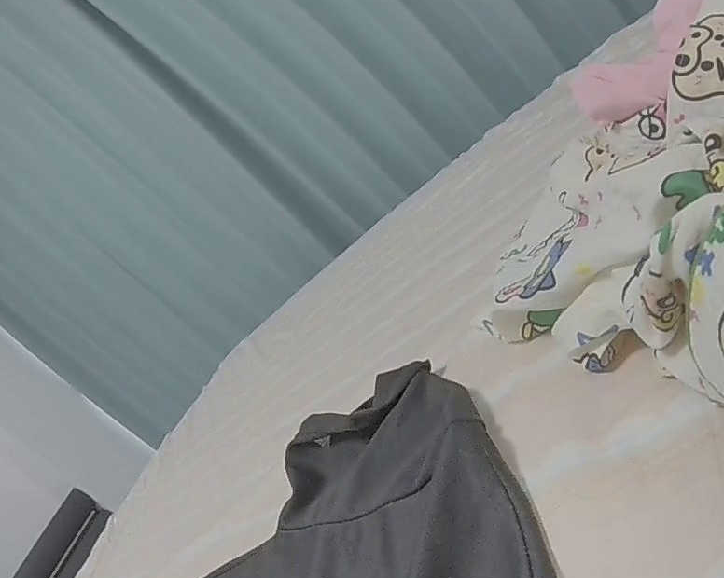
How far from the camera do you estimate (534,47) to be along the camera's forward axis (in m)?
1.29

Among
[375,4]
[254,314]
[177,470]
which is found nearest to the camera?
[177,470]

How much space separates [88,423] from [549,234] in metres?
2.67

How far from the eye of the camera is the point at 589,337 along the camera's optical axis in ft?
0.68

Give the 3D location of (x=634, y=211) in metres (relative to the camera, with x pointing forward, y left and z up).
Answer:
(0.192, -0.113, 0.038)

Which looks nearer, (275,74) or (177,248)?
(275,74)

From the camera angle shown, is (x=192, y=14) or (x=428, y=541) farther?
(x=192, y=14)

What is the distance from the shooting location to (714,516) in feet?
0.39

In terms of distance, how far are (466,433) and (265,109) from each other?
1.52 m

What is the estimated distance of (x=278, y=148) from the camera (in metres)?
1.60

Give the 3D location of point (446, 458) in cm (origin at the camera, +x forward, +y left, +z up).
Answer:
(22.0, -4.1, -8.0)

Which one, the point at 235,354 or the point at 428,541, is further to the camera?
the point at 235,354

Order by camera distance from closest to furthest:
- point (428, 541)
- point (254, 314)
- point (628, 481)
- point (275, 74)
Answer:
point (628, 481) → point (428, 541) → point (275, 74) → point (254, 314)

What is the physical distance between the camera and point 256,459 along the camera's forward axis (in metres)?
0.51

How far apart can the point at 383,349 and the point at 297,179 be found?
126.1cm

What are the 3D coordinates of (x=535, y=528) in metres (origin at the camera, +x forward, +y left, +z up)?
(0.161, -0.067, -0.087)

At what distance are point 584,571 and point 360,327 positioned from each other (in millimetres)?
468

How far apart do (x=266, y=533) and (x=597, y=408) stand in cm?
26.9

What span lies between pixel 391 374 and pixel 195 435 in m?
0.75

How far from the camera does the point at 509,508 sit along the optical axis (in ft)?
0.57

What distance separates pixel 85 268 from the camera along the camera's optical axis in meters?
2.00

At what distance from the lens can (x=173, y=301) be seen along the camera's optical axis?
6.592ft

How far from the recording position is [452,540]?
0.593 feet
